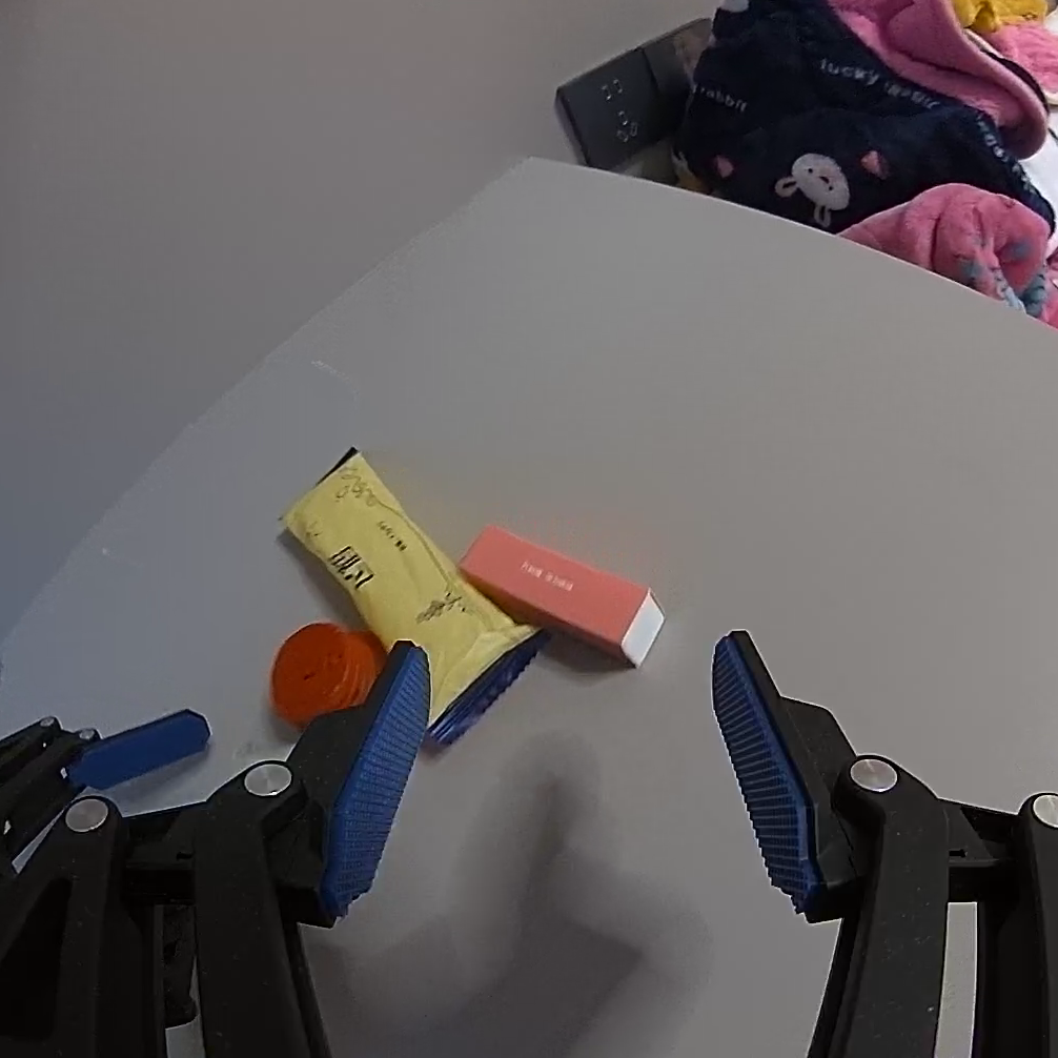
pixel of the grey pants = Not found.
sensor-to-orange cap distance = 18.8 centimeters.
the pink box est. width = 2.2 centimeters.
